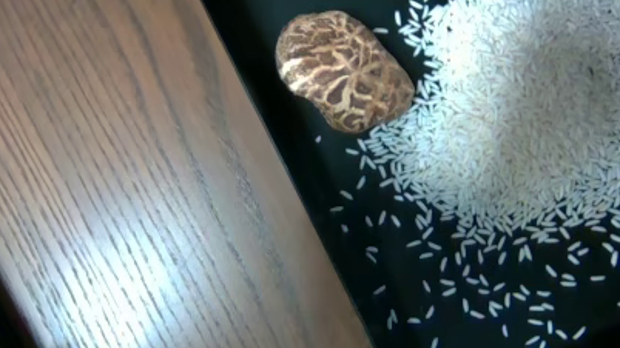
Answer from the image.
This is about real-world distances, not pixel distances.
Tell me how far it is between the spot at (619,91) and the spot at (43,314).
29.7 centimeters.
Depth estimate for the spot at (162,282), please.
24.3 centimeters.
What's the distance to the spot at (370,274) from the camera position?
24.1 centimeters.
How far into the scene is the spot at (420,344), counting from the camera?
24.1 centimeters.
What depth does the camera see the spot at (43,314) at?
24.1 centimeters.
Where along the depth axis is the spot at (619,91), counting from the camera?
24.4 centimeters.
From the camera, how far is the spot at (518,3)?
24.4 centimeters.
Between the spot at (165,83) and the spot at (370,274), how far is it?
13.6 centimeters.
